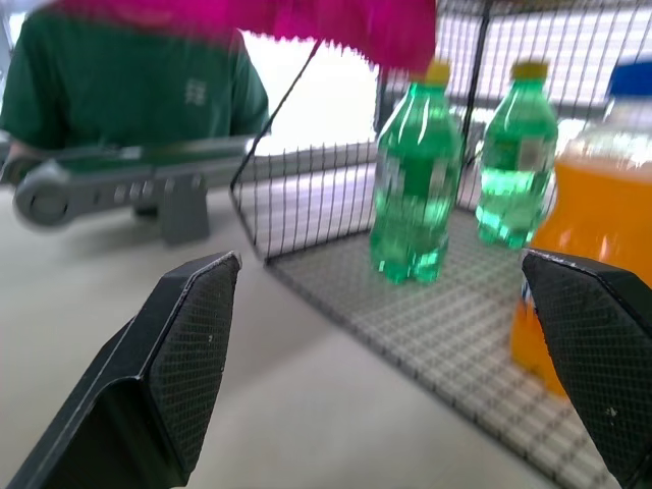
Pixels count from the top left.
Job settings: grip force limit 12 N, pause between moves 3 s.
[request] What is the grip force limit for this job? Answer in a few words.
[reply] 12 N
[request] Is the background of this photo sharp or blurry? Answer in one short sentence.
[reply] The background is blurry.
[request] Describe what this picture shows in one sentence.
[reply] Two dark gripper fingers reach over a pale surface towards a black wire mesh rack holding two green bottles and one orange bottle, with a person in a green shirt behind a grey device in the background.
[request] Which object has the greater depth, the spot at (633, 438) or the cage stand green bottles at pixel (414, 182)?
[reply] the cage stand green bottles at pixel (414, 182)
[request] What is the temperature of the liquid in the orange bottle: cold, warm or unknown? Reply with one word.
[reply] Unknown
